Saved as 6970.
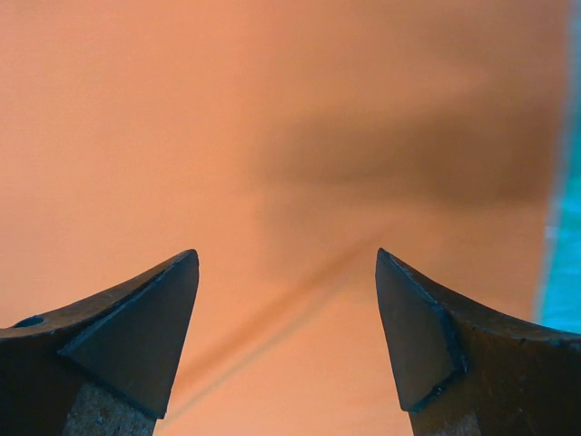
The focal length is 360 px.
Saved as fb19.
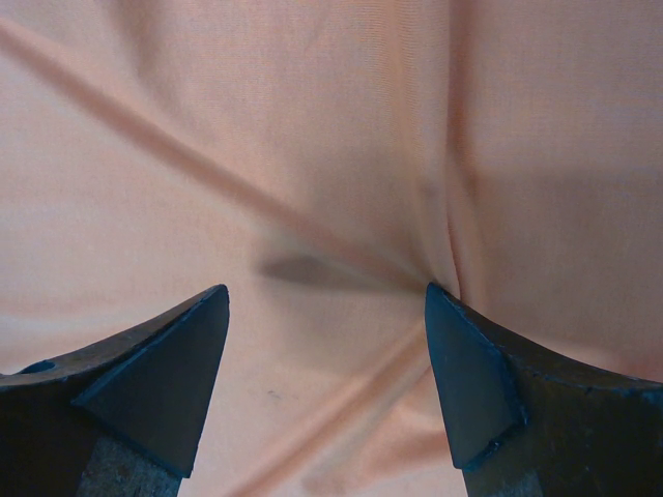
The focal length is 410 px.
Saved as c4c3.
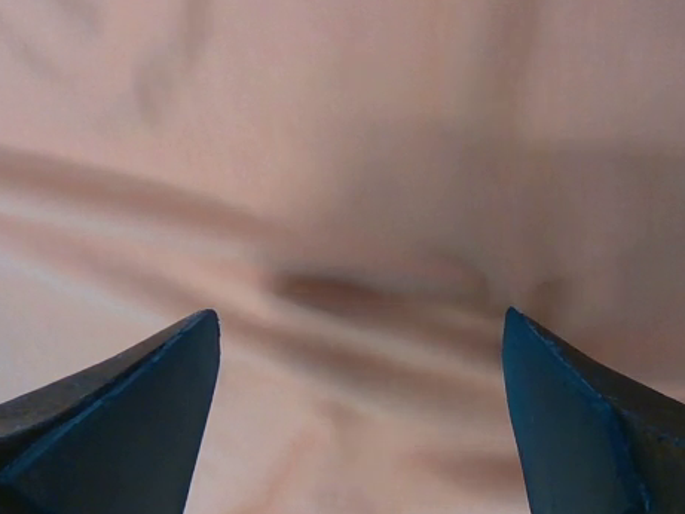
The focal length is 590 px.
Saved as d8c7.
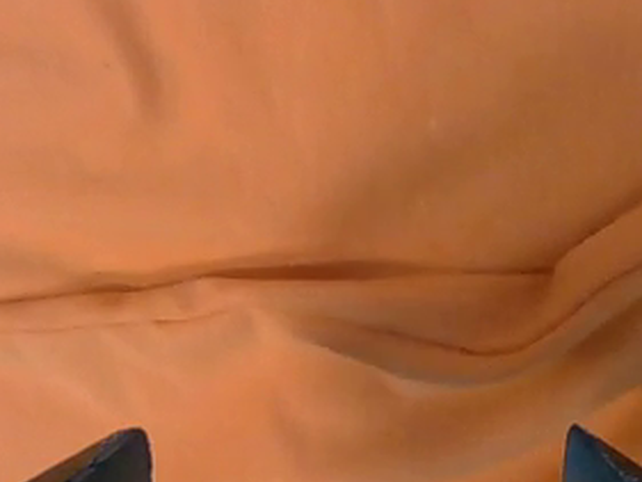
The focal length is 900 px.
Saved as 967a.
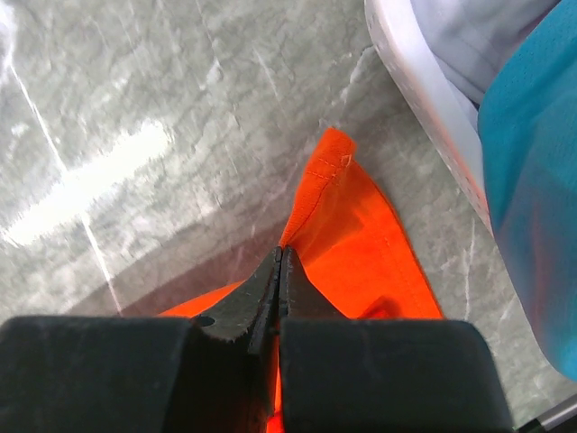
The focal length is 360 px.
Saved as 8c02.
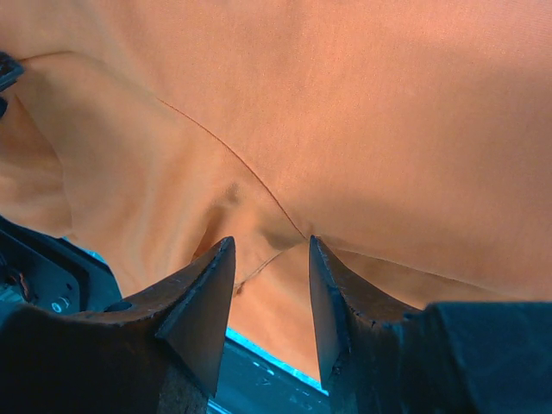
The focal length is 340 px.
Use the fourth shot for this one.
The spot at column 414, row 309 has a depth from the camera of 6.8 inches.
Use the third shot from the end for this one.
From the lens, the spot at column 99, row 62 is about 7.1 inches away.
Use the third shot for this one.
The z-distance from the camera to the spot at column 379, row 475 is 7.6 inches.
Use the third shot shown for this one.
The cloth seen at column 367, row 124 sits 5.5 inches from the camera.
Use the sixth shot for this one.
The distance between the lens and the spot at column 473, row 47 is 4.7 inches.
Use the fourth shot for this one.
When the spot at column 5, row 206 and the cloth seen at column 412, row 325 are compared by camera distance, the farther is the spot at column 5, row 206.
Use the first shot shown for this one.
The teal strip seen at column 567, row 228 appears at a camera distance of 7.3 inches.
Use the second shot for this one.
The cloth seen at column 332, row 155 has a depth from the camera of 5.4 inches.
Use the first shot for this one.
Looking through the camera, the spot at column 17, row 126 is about 7.8 inches away.
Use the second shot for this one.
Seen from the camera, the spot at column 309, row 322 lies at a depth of 6.7 inches.
